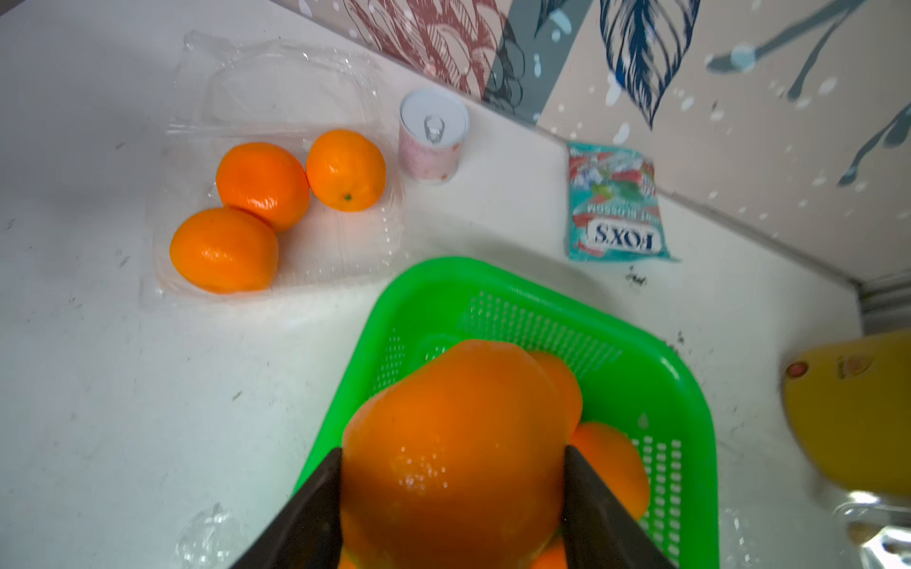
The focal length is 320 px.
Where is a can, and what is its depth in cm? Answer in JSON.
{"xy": [432, 111], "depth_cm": 34.1}
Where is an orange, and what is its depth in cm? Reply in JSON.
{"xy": [261, 178], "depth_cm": 27.4}
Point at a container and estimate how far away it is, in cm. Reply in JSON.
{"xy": [453, 299], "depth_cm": 26.3}
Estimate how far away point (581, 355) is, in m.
0.285
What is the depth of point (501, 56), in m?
0.422
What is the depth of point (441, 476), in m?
0.072
